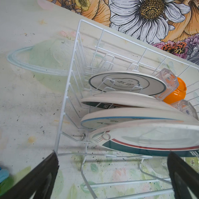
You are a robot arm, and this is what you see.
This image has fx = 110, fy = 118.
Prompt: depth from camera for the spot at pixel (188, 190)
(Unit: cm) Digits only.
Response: 7.4

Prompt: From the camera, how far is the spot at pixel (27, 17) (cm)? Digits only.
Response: 37.8

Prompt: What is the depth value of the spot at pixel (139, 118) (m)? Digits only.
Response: 0.124

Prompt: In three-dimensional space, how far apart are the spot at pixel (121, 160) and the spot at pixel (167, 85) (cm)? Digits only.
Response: 21.9

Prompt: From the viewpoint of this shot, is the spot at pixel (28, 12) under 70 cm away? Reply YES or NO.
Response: YES

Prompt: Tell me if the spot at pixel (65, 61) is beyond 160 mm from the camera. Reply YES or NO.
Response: YES

